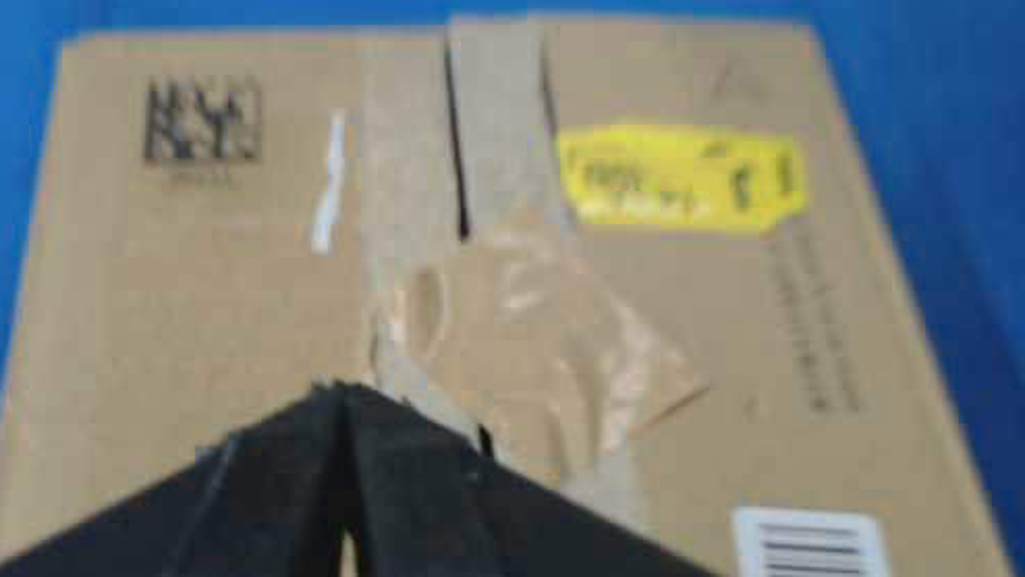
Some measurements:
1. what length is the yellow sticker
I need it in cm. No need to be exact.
7 cm
